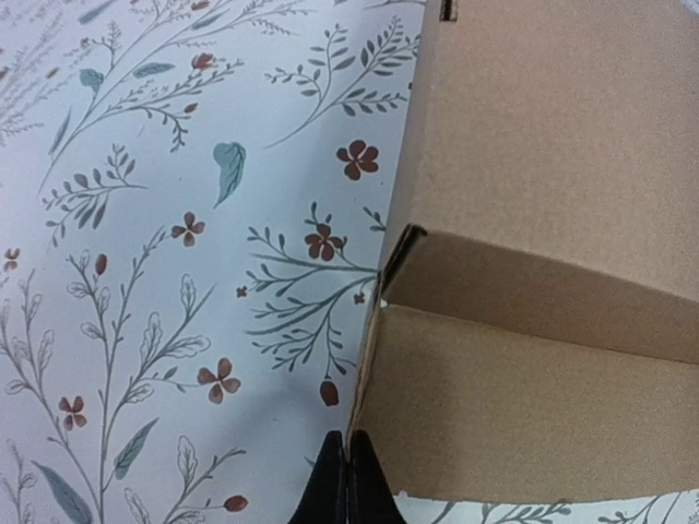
**Question:** I need to know which is nearer the camera, the spot at column 252, row 417 or the spot at column 549, row 156.
Options: the spot at column 549, row 156 | the spot at column 252, row 417
**Answer:** the spot at column 549, row 156

**Question:** How far is the spot at column 406, row 76 from where the picture was taken?
Options: 266 mm | 87 mm | 463 mm | 152 mm
**Answer:** 152 mm

**Question:** How far does the spot at column 481, row 224 lie from the point of view of this shot?
Options: 113 mm | 67 mm
**Answer:** 67 mm

**Question:** At what distance from the camera does the spot at column 364, row 358 appear?
Options: 71 mm | 46 mm | 108 mm | 165 mm
**Answer:** 108 mm

**Question:** How far back from the lens is the spot at column 369, row 386?
Options: 108 mm | 198 mm | 58 mm
**Answer:** 108 mm

